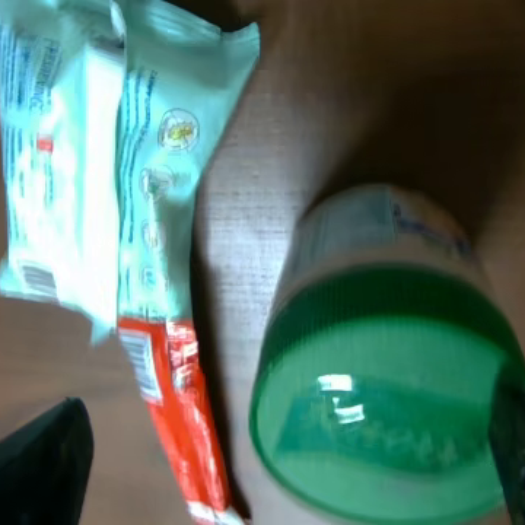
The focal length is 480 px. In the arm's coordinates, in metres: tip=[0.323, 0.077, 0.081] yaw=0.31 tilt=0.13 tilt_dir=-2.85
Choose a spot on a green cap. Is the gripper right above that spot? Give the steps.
Green cap: pixel (390, 349)
Going straight down, the gripper lands at: (284, 407)
Error right in the image ≈ 0.021 m
Error up in the image ≈ 0.015 m
Image right, in the arm's axes = (cos(yaw), sin(yaw)) = (cos(0.31), sin(0.31)) = (0.952, 0.305)
Image up, in the arm's axes = (-sin(yaw), cos(yaw)) = (-0.305, 0.952)
Move = error right * image right + error up * image up = 0.021 * (0.952, 0.305) + 0.015 * (-0.305, 0.952) = (0.015, 0.021) m
Target = tip + move = (0.323, 0.077) + (0.015, 0.021) = (0.338, 0.098) m
Distance to move = sqrt(0.015^2 + 0.021^2) = 0.026 m
Lined up (within 0.02 m)? 0.026 >= 0.02, so no
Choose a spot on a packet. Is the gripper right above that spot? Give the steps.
Packet: pixel (56, 43)
Going straight down, the gripper lands at: (284, 407)
Error right in the image ≈ -0.073 m
Error up in the image ≈ 0.072 m
Image right, in the arm's axes = (cos(yaw), sin(yaw)) = (cos(0.31), sin(0.31)) = (0.952, 0.305)
Image up, in the arm's axes = (-sin(yaw), cos(yaw)) = (-0.305, 0.952)
Move = error right * image right + error up * image up = -0.073 * (0.952, 0.305) + 0.072 * (-0.305, 0.952) = (-0.091, 0.046) m
Target = tip + move = (0.323, 0.077) + (-0.091, 0.046) = (0.232, 0.123) m
Distance to move = sqrt((-0.091)^2 + 0.046^2) = 0.102 m
Lined up (within 0.02 m)? 0.102 >= 0.02, so no
